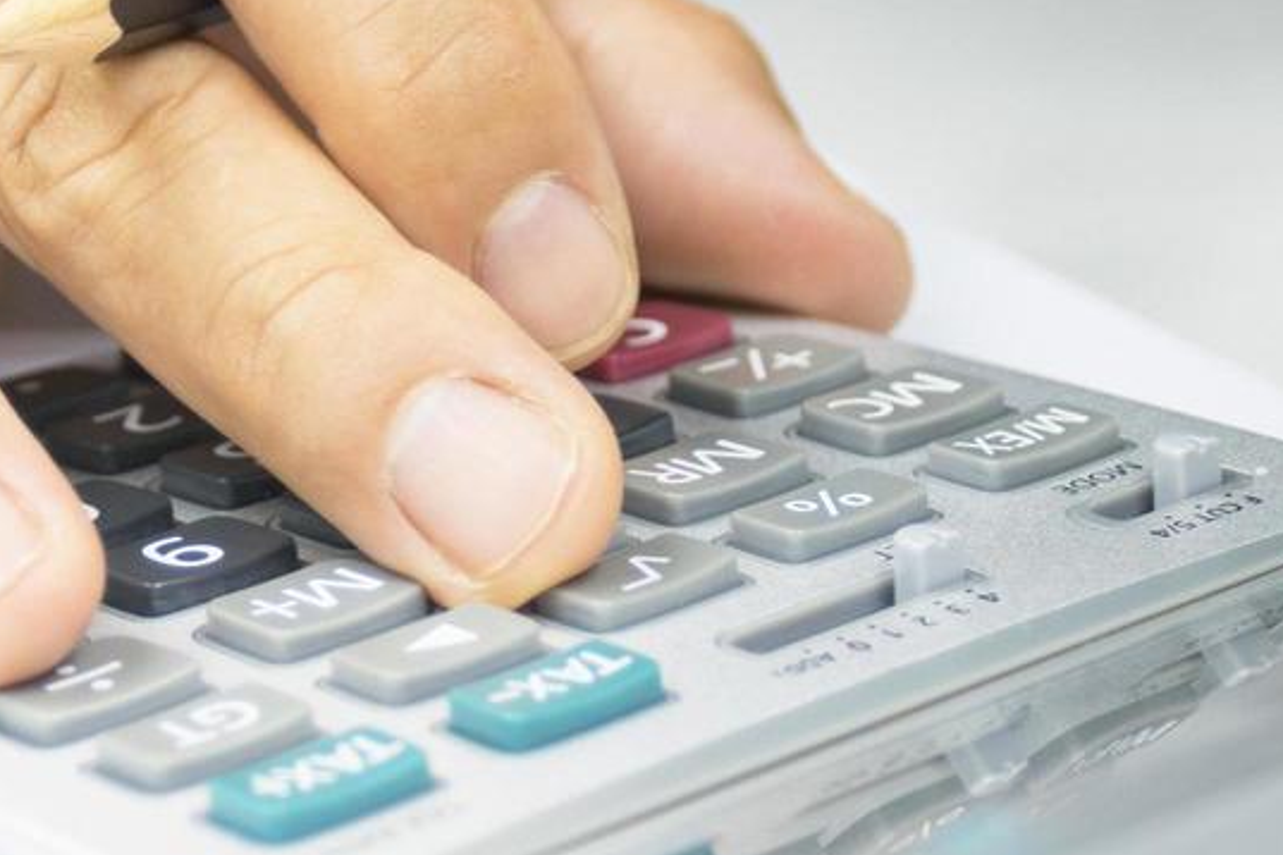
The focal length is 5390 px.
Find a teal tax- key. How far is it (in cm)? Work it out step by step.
Pixel: (553, 696)
Endpoints: (445, 722), (658, 667)
Span in pixels = √((658 − 445)² + (722 − 667)²) = 220 px
Physical span ≈ 1.9 cm
Distance from the camera = focal length × physical span / span in pixels = 5390 × 1.9 / 220 = 46.5 cm
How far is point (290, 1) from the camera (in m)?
0.530
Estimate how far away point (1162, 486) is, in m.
0.496
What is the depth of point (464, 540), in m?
0.484
